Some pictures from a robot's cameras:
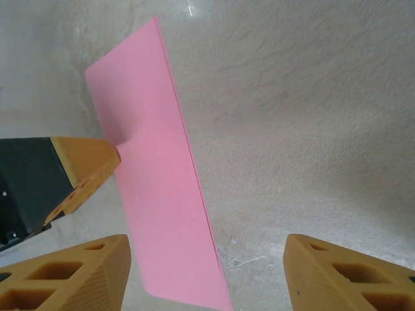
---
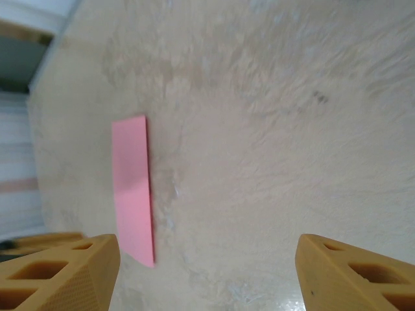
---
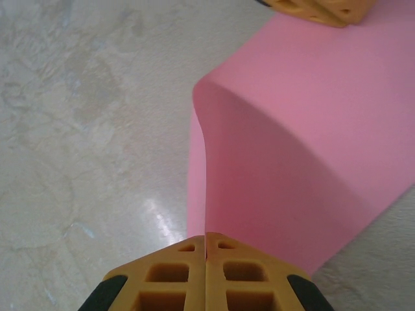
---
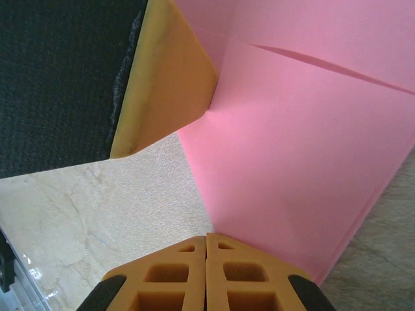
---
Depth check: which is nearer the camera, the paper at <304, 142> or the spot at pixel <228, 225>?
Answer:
the paper at <304, 142>
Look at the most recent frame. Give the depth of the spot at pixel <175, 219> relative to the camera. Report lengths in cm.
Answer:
about 10.7 centimetres
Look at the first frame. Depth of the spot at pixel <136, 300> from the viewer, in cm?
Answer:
about 25.3 centimetres
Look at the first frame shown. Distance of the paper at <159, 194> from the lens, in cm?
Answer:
about 19.2 centimetres
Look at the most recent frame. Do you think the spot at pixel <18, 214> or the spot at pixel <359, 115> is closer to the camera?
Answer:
the spot at pixel <359, 115>
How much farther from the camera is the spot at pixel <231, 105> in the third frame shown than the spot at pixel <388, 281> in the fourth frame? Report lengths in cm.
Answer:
7.1 centimetres
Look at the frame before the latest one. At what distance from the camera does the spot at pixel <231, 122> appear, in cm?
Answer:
about 13.3 centimetres
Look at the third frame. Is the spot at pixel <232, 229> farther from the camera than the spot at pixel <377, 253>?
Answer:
yes
